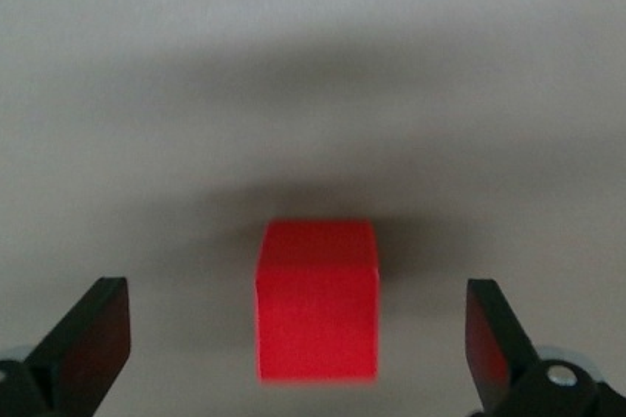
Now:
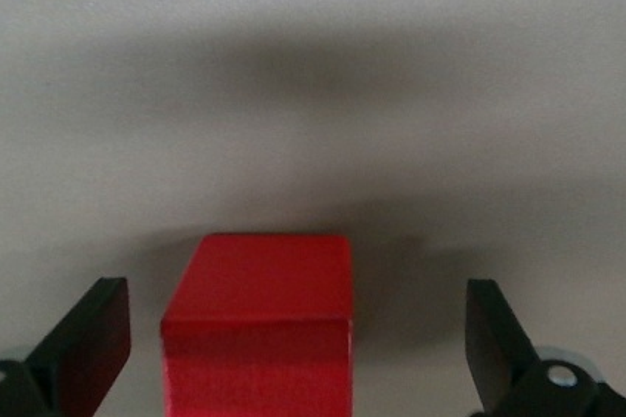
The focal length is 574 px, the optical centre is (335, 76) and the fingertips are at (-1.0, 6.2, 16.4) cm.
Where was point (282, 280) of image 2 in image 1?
[329, 253]
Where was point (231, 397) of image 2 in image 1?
[299, 335]
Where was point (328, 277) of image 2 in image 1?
[360, 250]
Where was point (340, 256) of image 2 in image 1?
[367, 236]
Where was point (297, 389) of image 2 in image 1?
[342, 326]
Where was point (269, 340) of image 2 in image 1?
[323, 293]
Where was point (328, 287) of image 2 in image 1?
[361, 254]
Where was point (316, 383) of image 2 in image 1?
[355, 321]
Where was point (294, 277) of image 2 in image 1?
[337, 251]
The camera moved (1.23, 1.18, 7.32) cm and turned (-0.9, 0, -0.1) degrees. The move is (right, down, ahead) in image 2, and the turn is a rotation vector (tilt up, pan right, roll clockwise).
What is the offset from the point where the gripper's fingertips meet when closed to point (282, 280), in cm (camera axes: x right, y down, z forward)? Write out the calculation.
Same point in image 1: (329, 253)
Lens distortion: small
Corrected for the turn = (329, 253) rotated by (0.9, 0, 0.1) degrees = (329, 243)
Shift in x = 329 - 282 = 47 px
Pixels from centre = 329 - 335 = -6 px
Depth = (focal length * move right - pixels from centre * move ahead) / shift = (574 * 1.23 - (-6) * 7.32) / 47 = (706.02 - (-43.92)) / 47 = 749.94 / 47 = 16.0 cm
Right of the camera = (x - centre x) * depth / focal length = (282 - 335) * 16.0 / 574 = -1.5 cm
Down from the camera = (y - centre y) * depth / focal length = (280 - 76) * 16.0 / 574 = 5.7 cm
Offset = (right, down, depth) - fingertips = (-1.5, 5.7, 16.0) - (-1.0, 6.2, 16.4) = (-0.5, -0.5, -0.4) cm
Between the fingers? yes
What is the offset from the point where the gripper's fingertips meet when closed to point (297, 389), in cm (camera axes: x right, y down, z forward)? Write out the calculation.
Same point in image 1: (342, 326)
Lens distortion: small
Corrected for the turn = (342, 326) rotated by (0.9, 0, 0.1) degrees = (342, 315)
Shift in y = 315 - 389 = -74 px
Pixels from centre = 315 - 76 = 239 px
Depth = (focal length * move down - pixels from centre * move ahead) / shift = (574 * 1.18 - 239 * 7.32) / (-74) = (677.32 - 1749.48) / (-74) = -1072.16 / (-74) = 14.5 cm
Right of the camera = (x - centre x) * depth / focal length = (297 - 335) * 14.5 / 574 = -1.0 cm
Down from the camera = (y - centre y) * depth / focal length = (389 - 76) * 14.5 / 574 = 7.9 cm
Offset = (right, down, depth) - fingertips = (-1.0, 7.9, 14.5) - (-1.0, 6.2, 16.4) = (0.0, 1.7, -1.9) cm
Between the fingers? maybe
